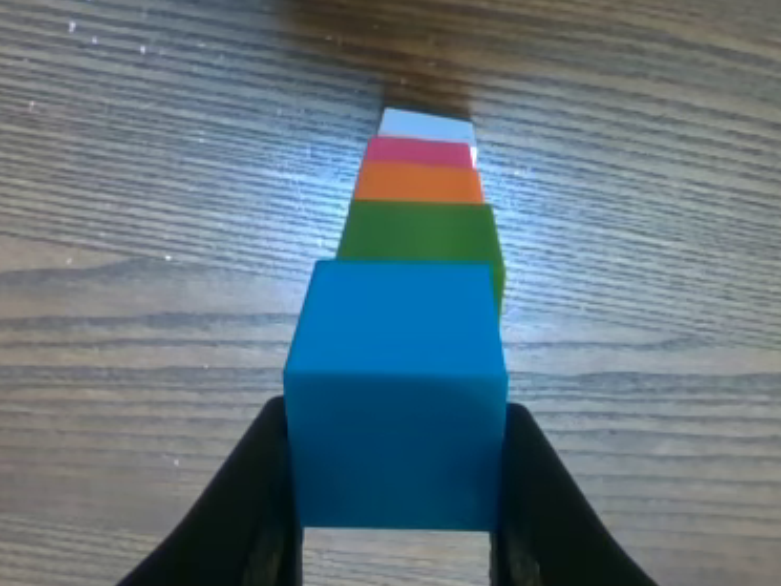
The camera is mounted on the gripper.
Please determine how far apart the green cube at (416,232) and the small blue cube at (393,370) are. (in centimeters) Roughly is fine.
4 cm
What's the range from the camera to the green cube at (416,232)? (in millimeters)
110 mm
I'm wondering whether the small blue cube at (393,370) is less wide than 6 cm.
yes
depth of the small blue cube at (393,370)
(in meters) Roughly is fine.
0.08 m
